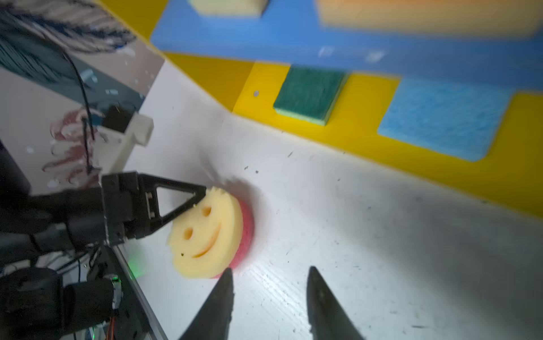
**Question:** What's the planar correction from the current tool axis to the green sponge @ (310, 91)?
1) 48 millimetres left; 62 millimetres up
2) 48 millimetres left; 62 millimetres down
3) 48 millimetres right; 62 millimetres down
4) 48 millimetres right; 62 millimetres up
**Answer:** 4

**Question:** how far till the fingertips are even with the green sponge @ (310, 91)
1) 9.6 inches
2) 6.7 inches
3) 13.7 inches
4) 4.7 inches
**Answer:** 2

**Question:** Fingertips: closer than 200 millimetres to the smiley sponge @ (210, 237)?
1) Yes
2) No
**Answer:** 1

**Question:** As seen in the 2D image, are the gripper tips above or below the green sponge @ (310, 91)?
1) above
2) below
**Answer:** 2

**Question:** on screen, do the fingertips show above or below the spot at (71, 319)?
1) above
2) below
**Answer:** 1

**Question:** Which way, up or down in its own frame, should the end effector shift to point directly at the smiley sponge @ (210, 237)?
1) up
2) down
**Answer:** 2

